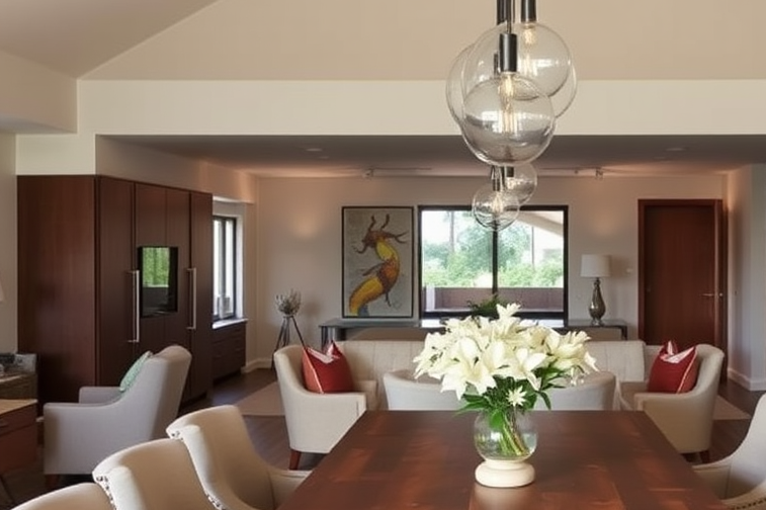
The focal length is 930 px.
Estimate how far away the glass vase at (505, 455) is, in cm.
242.6
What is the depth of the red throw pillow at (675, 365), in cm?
562.5
